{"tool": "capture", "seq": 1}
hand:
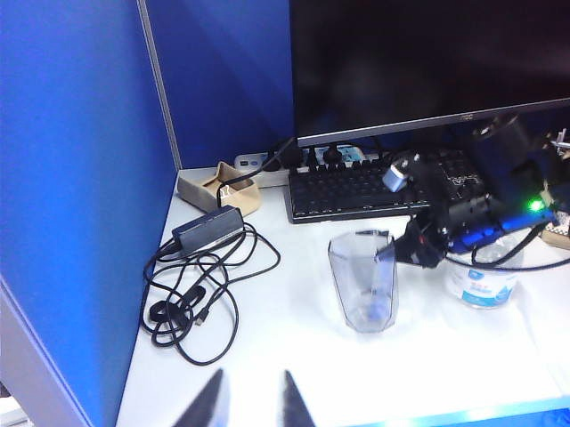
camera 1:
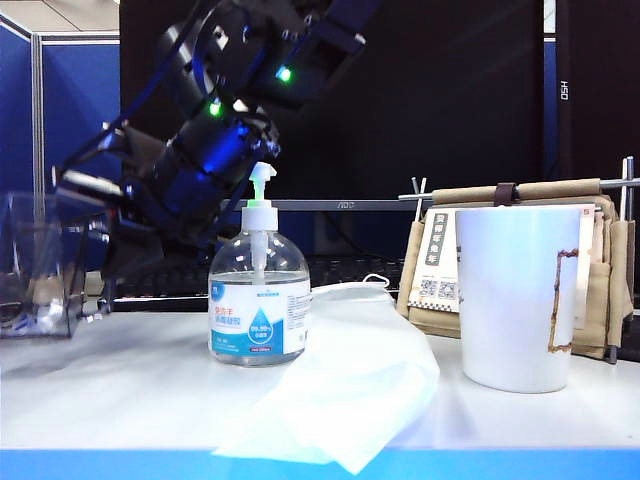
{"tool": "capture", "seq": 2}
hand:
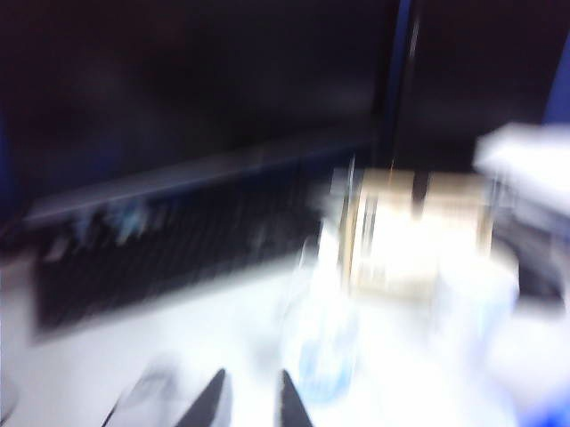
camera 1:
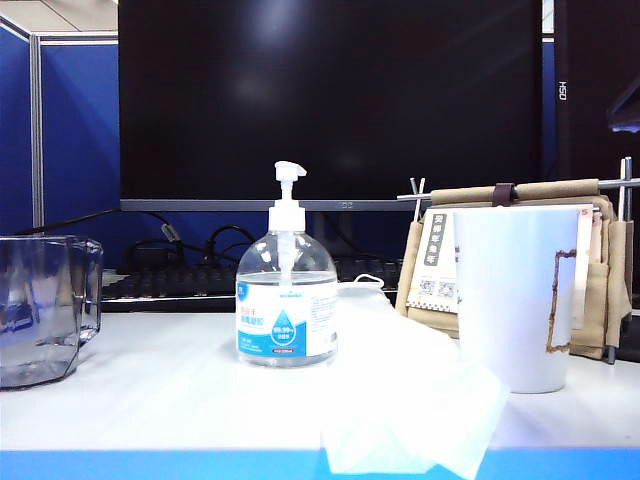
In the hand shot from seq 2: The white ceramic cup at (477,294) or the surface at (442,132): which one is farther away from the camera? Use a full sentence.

When the white ceramic cup at (477,294) and the surface at (442,132) are compared by camera distance, the farther is the surface at (442,132).

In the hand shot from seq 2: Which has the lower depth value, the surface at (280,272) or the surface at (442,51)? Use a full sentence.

Of the surface at (280,272) and the surface at (442,51), the lower depth value goes to the surface at (280,272).

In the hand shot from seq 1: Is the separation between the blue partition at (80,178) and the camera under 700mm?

Yes

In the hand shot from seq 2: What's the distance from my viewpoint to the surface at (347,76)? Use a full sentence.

In camera coordinates, the surface at (347,76) has a depth of 696mm.

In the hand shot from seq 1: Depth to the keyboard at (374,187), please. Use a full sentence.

The keyboard at (374,187) has a depth from the camera of 732mm.

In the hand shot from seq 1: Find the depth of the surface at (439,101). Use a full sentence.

In camera coordinates, the surface at (439,101) has a depth of 689mm.

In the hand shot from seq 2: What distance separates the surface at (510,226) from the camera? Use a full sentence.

The picture puts the surface at (510,226) at a depth of 701mm.

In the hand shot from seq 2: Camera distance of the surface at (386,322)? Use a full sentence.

The distance from the camera to the surface at (386,322) is 541mm.

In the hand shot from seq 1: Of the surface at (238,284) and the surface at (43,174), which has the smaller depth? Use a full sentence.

Comparing the surface at (238,284) and the surface at (43,174), the smaller distance from the camera belongs to the surface at (43,174).

